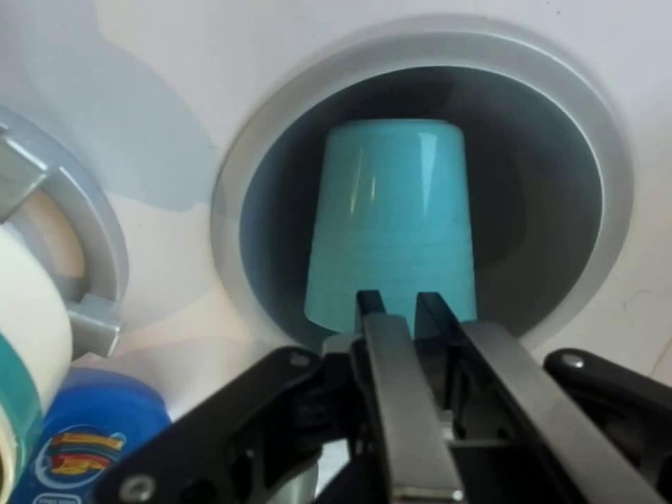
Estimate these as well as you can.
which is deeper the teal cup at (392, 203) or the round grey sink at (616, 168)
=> the round grey sink
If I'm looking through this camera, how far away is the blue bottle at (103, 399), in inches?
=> 9 in
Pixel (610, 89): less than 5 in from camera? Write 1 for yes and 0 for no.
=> 0
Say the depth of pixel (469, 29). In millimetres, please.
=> 162 mm
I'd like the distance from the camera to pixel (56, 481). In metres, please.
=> 0.19 m
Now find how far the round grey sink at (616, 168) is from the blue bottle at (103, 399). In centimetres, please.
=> 23 cm
